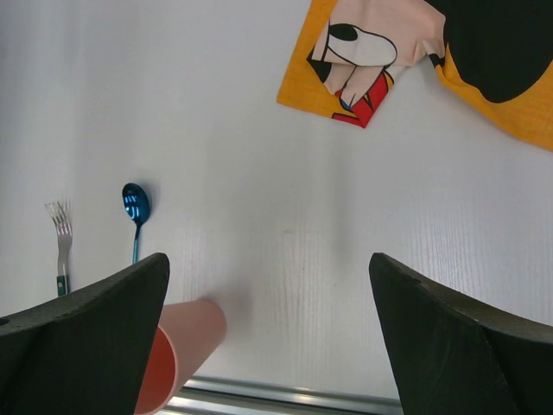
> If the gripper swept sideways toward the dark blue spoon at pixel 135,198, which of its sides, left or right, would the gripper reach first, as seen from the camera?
Right.
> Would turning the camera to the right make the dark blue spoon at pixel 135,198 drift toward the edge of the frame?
Yes.
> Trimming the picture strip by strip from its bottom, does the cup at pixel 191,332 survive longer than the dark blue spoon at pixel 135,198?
No.
